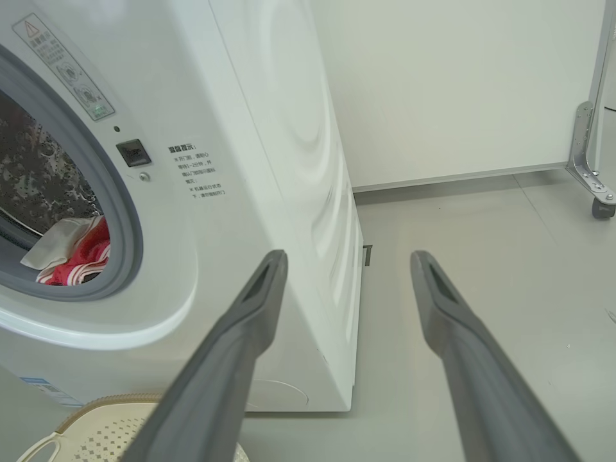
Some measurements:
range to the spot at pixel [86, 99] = 26.2 cm
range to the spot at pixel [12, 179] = 45.6 cm
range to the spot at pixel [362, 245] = 86.9 cm
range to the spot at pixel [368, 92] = 78.3 cm
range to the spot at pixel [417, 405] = 48.3 cm
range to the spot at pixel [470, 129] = 79.0 cm
